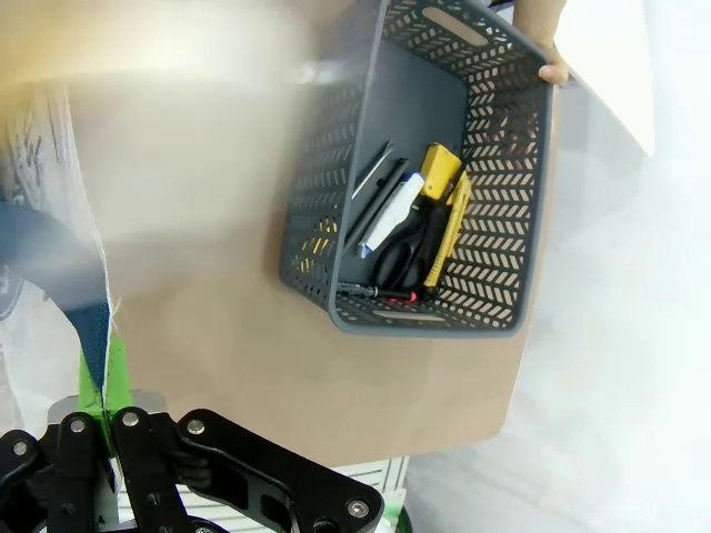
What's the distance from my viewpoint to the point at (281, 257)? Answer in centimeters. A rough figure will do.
37 cm
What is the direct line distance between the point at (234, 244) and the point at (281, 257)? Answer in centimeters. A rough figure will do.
5 cm
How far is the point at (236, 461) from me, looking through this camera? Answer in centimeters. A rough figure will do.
9 cm
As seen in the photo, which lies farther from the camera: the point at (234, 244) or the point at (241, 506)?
the point at (234, 244)
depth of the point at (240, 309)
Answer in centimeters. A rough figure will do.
38 cm
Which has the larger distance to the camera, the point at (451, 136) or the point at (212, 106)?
the point at (451, 136)
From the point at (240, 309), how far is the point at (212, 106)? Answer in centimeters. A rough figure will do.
20 cm
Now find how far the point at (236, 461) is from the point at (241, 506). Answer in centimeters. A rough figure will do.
2 cm
